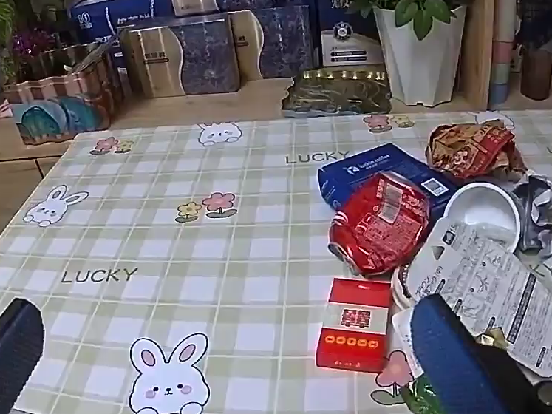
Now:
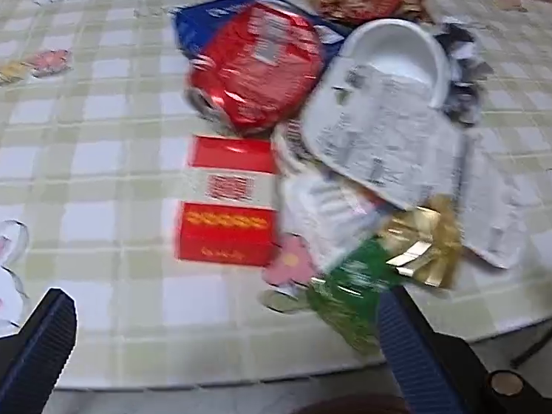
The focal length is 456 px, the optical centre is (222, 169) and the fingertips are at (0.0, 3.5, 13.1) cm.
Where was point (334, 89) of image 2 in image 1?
[433, 247]
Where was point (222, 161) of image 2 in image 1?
[352, 297]
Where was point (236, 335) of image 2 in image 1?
out of view
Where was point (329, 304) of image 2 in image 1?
[418, 401]
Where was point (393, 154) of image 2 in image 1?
[472, 294]
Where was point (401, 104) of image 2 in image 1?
[484, 254]
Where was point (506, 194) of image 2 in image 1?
out of view
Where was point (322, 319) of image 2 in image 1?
[412, 411]
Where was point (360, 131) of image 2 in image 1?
[449, 279]
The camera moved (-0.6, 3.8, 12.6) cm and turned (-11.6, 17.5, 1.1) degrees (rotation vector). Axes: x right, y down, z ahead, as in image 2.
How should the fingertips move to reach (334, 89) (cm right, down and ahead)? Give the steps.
Same point in image 1: (433, 247)
Lens distortion: too large to triangulate
Depth by eye: about 28.0 cm
Right of the camera: about 7.1 cm
Down from the camera: about -5.0 cm
Offset = (right, down, depth) - fingertips = (7.1, -5.0, 28.0) - (0.0, 3.5, 13.1) = (7.1, -8.5, 14.9) cm
Would the fingertips close on that exact spot? no
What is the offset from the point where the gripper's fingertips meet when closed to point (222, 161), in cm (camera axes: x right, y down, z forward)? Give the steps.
Same point in image 1: (352, 297)
Lens distortion: too large to triangulate
Depth by eye: about 29.3 cm
Right of the camera = (x - centre x) * depth / focal length = (222 - 222) * 29.3 / 456 = 0.0 cm
Down from the camera = (y - centre y) * depth / focal length = (161 - 169) * 29.3 / 456 = -0.5 cm
Offset = (right, down, depth) - fingertips = (0.0, -0.5, 29.3) - (0.0, 3.5, 13.1) = (0.0, -4.0, 16.2) cm
Would the fingertips close on that exact spot? no
